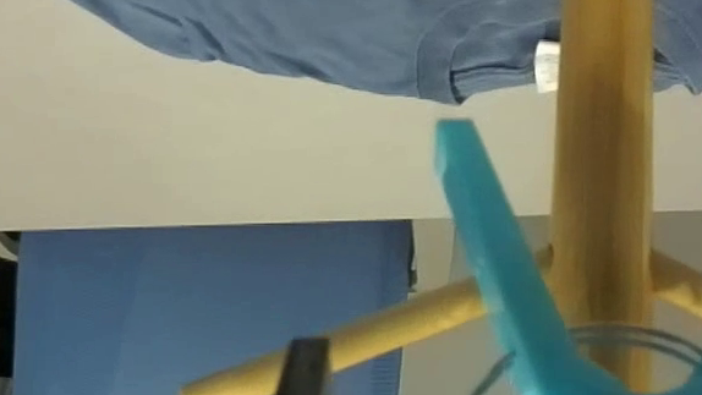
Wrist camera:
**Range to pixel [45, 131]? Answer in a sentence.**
Relative to the camera, pixel [45, 131] sits at a depth of 0.669 m.

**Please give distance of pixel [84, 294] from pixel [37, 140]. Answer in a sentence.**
Between pixel [84, 294] and pixel [37, 140], the distance is 0.389 m.

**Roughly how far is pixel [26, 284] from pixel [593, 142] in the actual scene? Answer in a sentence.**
Measured point to point, pixel [26, 284] and pixel [593, 142] are 0.963 m apart.

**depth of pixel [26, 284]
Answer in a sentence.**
The distance between the lens and pixel [26, 284] is 1.059 m.

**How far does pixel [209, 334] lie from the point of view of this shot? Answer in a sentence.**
Along the camera's viewing axis, pixel [209, 334] is 0.988 m out.

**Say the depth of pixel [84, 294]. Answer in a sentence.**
Pixel [84, 294] is at a depth of 1.033 m.

